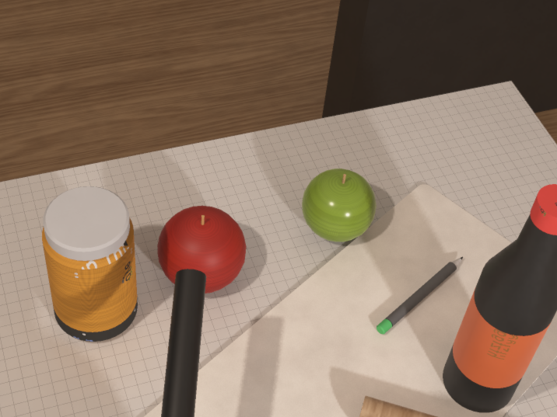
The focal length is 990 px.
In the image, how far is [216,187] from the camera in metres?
0.95

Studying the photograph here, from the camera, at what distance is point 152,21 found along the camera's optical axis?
2408 mm

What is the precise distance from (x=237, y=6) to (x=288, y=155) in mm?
1557

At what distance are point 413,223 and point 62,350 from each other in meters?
0.34

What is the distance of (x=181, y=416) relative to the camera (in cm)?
64.8

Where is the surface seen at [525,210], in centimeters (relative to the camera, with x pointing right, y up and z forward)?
(23.8, -0.2, 96.0)

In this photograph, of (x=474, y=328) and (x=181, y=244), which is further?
(x=181, y=244)

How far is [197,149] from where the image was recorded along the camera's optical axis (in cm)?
97.8

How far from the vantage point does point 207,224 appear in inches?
32.61

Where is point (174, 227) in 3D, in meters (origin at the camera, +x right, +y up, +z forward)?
(-0.087, -0.016, 0.831)

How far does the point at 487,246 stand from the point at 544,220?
27.5 cm

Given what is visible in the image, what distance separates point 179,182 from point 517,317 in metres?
0.37

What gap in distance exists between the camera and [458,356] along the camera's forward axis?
78.4cm

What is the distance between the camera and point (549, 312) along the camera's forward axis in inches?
27.87

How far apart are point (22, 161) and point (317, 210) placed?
134.2 centimetres

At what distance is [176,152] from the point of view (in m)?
0.97

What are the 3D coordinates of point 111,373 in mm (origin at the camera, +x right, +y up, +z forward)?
(-136, -135, 810)

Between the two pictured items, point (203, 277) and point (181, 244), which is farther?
point (181, 244)

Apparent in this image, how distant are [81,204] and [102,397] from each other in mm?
159

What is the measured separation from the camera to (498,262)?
70.9 cm
